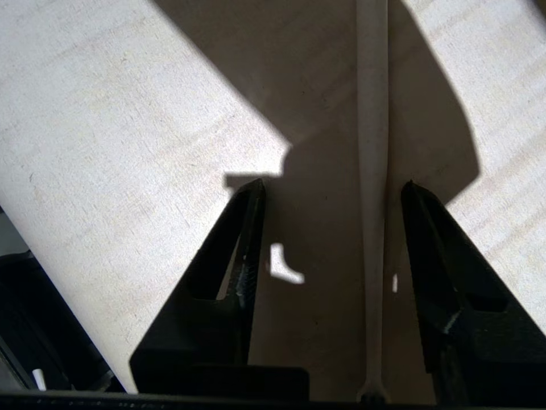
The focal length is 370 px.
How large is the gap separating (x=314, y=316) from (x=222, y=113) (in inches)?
3.08

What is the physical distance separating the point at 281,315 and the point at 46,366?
0.313 m

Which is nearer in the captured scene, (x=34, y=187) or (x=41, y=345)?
(x=34, y=187)

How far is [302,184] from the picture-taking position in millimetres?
128

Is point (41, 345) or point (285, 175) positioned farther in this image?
point (41, 345)

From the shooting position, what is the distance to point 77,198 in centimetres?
13.7

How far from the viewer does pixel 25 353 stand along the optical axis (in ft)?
1.092

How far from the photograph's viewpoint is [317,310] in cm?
12.9

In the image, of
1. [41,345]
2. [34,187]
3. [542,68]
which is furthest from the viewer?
[41,345]

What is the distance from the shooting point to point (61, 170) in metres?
0.137

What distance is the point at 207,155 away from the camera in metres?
0.131

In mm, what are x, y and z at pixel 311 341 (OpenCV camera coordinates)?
(14, 48, 129)

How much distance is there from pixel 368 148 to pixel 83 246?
10.7 centimetres

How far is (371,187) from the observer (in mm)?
125

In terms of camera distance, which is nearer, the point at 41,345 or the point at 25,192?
the point at 25,192

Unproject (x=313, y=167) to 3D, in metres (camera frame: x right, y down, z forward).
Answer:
(0.014, -0.013, 0.128)

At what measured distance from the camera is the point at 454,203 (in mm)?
123

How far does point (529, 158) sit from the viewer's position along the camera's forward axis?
0.120m

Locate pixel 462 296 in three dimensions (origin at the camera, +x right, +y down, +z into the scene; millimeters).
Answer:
(40, 20, 75)

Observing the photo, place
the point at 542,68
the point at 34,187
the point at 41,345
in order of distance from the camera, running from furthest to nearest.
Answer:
the point at 41,345
the point at 34,187
the point at 542,68

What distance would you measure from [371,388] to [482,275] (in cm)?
6.8

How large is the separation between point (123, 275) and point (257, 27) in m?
0.099

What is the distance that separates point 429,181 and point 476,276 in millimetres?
51
